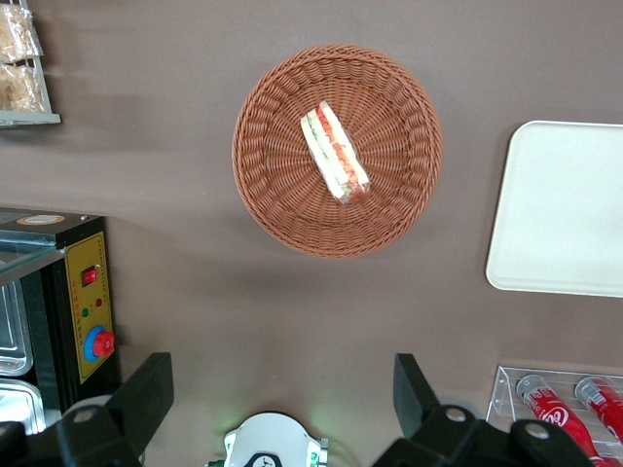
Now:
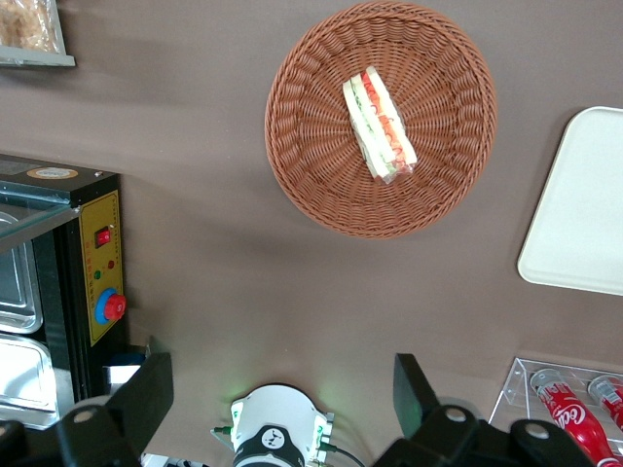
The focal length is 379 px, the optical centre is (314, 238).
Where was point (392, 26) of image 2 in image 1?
[339, 65]
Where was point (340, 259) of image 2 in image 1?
[316, 281]
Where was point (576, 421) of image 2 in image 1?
[560, 423]
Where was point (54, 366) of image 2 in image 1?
[44, 407]
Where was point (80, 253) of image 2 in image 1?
[67, 292]
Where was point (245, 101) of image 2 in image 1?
[216, 141]
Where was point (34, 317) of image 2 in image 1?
[25, 359]
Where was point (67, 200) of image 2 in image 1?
[53, 243]
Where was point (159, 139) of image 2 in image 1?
[139, 182]
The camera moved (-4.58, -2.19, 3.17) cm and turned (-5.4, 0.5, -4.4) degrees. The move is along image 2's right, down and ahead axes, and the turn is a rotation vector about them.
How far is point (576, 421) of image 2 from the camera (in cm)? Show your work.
Same point in image 1: (560, 423)
Lens distortion: small
Corrected for the turn = (560, 423) rotated by (5.4, -0.5, 4.4) degrees = (532, 397)
Disparity in x = 532 − 576 = -44 px
Pixels from centre = 532 − 314 = 218 px
Depth = (focal length × move right − pixels from centre × move ahead) / disparity = (379 × (-4.58) − 218 × 3.17) / (-44) = (-1735.82 − 691.06) / (-44) = -2426.88 / (-44) = 55.2 cm
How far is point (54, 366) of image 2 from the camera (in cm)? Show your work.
Same point in image 1: (44, 407)
Lens distortion: small
Corrected for the turn = (44, 407) rotated by (5.4, -0.5, 4.4) degrees = (38, 346)
Disparity in y = 346 − 366 = -20 px
Pixels from centre = 346 − 238 = 108 px
Depth = (focal length × move down − pixels from centre × move ahead) / disparity = (379 × (-2.19) − 108 × 3.17) / (-20) = (-830.01 − 342.36) / (-20) = -1172.37 / (-20) = 58.6 cm
